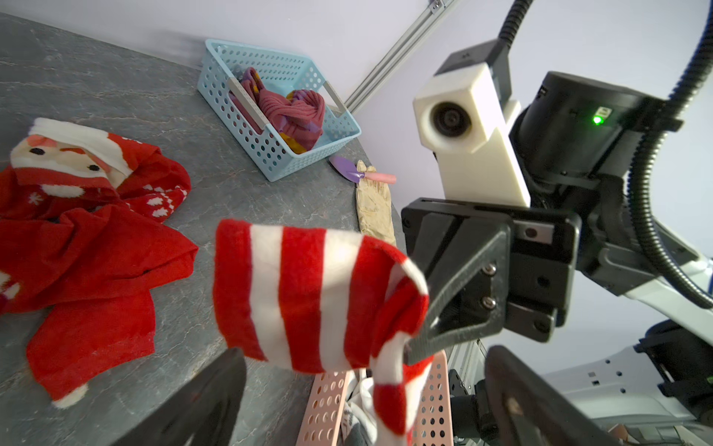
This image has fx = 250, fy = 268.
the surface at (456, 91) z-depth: 10.2cm
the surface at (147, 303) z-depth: 24.5cm
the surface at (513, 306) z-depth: 12.6cm
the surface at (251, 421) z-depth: 27.0cm
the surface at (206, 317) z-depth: 28.5cm
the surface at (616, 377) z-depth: 33.1cm
